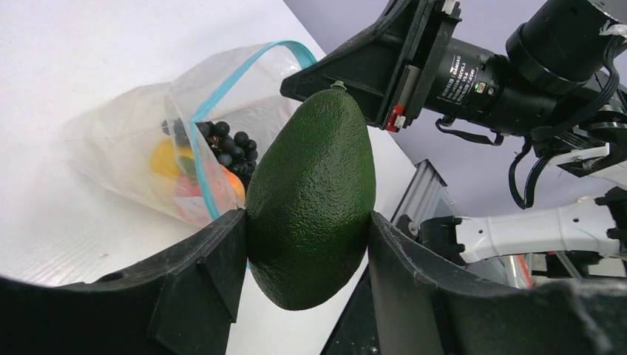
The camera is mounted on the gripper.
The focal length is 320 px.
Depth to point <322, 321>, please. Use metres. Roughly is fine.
Approx. 0.49 metres.

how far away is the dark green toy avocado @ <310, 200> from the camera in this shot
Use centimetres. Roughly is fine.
Approx. 12 centimetres.

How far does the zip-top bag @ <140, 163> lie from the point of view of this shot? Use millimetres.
Approx. 404 millimetres.

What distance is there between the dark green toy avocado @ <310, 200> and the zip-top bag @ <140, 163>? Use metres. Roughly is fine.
Approx. 0.36 metres.

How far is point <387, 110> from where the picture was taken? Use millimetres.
Approx. 237 millimetres.

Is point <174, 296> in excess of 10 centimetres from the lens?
Nope.

